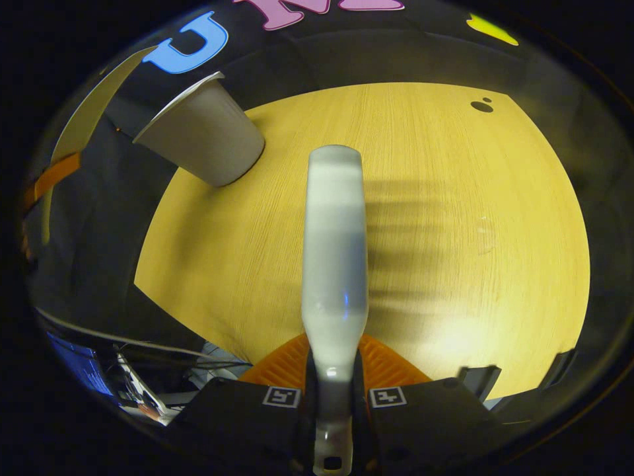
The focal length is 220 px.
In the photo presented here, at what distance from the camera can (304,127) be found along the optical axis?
0.402 metres

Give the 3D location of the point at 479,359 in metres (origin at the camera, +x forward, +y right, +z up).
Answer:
(0.160, 0.201, -0.173)

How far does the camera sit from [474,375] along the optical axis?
14.9 cm

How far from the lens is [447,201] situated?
0.811 feet

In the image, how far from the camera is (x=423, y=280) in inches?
8.94

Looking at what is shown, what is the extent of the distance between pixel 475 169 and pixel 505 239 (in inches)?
5.22

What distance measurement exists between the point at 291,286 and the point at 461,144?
38.3 centimetres

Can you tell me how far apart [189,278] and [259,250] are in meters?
0.187

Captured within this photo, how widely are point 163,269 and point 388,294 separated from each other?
50.3cm

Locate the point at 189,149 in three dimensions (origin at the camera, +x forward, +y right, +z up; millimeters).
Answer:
(290, -226, 177)

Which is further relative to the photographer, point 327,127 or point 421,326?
point 327,127

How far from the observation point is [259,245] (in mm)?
329

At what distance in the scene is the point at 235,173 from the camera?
0.389 metres

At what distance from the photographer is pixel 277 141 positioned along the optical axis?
41.6 centimetres

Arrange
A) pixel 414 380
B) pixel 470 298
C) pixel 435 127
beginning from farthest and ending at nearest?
1. pixel 435 127
2. pixel 470 298
3. pixel 414 380

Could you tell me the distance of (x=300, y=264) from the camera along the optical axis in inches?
11.52

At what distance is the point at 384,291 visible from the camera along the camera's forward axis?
23.9 centimetres

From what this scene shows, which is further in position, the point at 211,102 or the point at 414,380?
the point at 211,102

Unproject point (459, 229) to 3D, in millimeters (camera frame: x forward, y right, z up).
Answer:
(229, 185, 15)

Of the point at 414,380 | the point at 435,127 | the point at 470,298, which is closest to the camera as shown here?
the point at 414,380

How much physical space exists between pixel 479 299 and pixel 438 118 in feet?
1.210

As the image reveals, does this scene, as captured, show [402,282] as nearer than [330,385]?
No

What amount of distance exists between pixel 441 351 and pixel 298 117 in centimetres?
57.5
